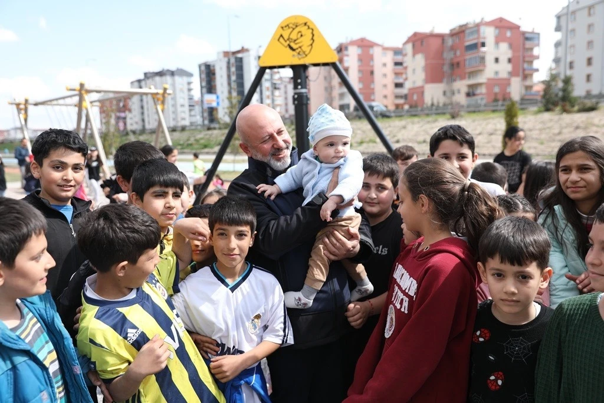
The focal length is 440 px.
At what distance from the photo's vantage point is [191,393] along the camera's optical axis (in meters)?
1.92

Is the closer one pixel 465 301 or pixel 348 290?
pixel 465 301

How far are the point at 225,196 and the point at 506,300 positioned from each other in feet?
4.39

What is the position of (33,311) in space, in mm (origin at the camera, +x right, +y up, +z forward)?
(-1029, -421, 1704)

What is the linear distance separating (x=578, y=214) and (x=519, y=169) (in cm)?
434

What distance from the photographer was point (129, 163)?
2697 millimetres

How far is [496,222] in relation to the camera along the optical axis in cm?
183

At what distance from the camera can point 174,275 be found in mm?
2129

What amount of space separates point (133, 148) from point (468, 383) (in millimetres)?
2247

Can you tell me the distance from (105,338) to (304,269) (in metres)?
0.96

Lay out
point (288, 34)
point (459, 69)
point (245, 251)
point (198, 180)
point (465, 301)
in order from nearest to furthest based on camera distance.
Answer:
1. point (465, 301)
2. point (245, 251)
3. point (288, 34)
4. point (198, 180)
5. point (459, 69)

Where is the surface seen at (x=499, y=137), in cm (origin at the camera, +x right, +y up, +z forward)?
(1227, 400, 2759)

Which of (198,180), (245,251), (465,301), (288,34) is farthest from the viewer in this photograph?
(198,180)

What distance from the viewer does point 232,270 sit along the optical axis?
2.16 metres

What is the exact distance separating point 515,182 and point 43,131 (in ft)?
19.4

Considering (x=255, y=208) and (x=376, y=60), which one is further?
(x=376, y=60)

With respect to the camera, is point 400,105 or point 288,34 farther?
point 400,105

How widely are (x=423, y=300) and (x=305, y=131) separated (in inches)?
86.9

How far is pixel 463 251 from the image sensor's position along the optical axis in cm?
183

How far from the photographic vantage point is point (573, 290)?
210 cm

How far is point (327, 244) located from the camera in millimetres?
2172

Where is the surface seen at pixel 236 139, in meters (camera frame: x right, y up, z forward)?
(-3.78, 3.56, 25.52)

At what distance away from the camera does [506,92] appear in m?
59.1
